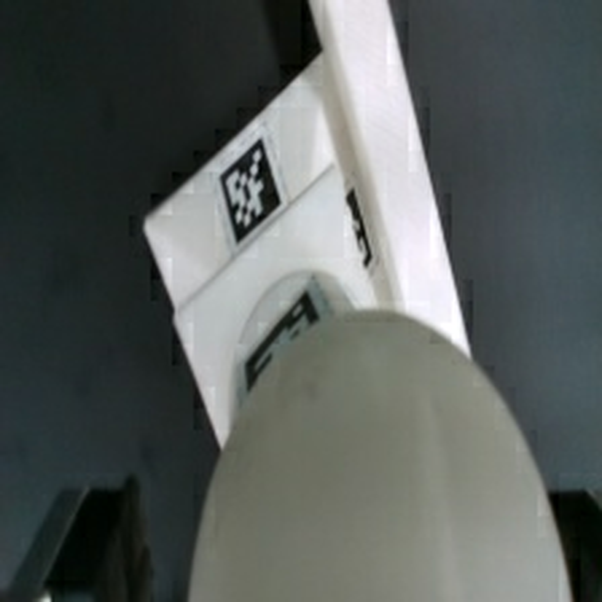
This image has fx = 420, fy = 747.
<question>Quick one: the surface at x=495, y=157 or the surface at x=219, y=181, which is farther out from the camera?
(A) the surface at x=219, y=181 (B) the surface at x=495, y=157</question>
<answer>B</answer>
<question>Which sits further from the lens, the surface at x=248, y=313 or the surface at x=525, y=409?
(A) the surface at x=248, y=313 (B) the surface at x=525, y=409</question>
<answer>B</answer>
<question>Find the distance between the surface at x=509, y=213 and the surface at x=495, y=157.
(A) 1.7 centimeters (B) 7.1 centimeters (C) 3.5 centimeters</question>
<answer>A</answer>
